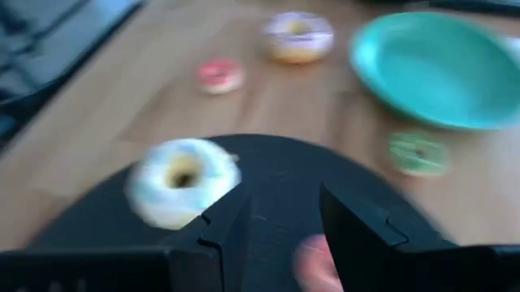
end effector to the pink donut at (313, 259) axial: 1.5in
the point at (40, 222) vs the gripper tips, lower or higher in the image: lower
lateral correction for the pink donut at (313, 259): right
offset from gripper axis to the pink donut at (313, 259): right: 0.9in, down: 2.9in
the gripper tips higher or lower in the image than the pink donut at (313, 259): higher
